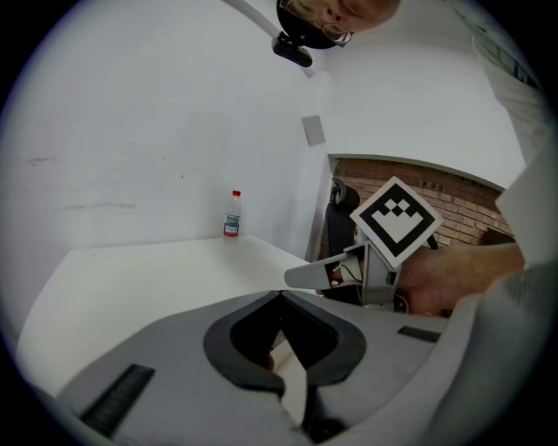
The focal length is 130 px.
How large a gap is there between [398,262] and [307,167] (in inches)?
43.83

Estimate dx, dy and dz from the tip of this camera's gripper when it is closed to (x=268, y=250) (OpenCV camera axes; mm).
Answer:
(-62, 77, 484)

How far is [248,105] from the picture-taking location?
1.797 ft

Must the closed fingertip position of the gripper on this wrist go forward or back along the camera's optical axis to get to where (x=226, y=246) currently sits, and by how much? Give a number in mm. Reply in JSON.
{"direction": "forward", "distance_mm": 425}

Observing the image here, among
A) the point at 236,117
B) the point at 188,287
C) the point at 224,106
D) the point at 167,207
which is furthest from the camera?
the point at 236,117

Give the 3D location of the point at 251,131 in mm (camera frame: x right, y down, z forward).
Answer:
(-151, -483, 614)

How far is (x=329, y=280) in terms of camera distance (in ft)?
0.456

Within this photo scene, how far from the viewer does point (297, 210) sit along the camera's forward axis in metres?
1.120

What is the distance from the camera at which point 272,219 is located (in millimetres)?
901

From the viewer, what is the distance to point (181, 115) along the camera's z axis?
13.90 inches

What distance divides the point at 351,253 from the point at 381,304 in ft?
0.200

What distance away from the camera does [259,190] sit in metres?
0.754

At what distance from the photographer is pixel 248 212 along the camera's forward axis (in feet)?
2.388

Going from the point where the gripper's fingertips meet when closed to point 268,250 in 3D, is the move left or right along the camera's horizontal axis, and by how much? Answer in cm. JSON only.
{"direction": "left", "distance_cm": 5.8}

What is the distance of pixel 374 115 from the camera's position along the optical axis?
71.9 cm

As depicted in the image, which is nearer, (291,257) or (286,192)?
(291,257)

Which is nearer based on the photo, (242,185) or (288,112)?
(242,185)

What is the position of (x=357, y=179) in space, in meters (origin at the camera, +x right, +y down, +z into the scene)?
(0.676, -0.375, 1.014)

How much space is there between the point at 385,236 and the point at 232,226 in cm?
53.1

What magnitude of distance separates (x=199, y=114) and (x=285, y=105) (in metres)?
0.620

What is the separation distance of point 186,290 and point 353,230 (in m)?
0.996

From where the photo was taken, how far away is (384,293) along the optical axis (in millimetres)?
93

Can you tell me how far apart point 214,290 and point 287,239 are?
2.768 ft

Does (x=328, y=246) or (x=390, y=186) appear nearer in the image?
(x=390, y=186)

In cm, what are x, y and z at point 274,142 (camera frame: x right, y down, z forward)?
(-3.5, -50.1, 75.0)

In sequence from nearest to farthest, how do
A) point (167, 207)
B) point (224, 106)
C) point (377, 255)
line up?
point (377, 255) < point (167, 207) < point (224, 106)

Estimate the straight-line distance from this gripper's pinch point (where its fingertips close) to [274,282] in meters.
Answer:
0.294
